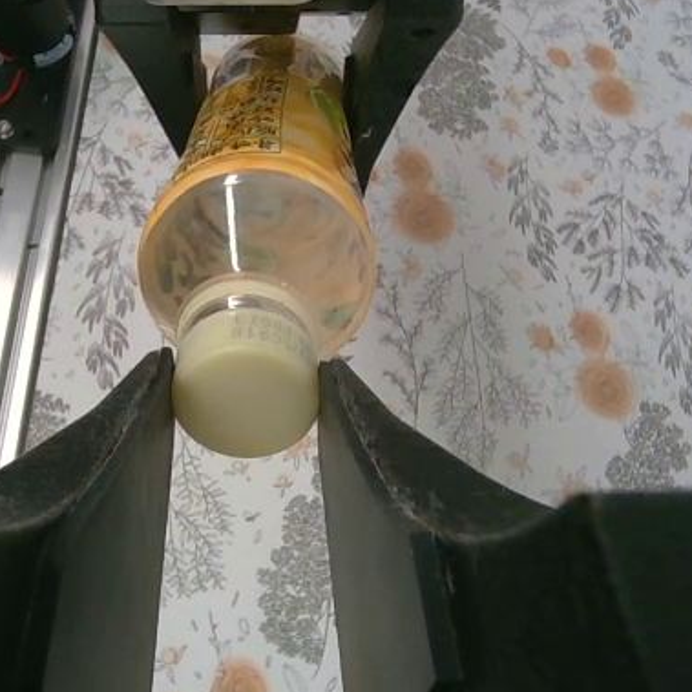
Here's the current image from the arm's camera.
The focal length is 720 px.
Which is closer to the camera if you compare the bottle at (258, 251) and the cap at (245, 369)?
the cap
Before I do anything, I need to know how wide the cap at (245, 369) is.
around 2.8 centimeters
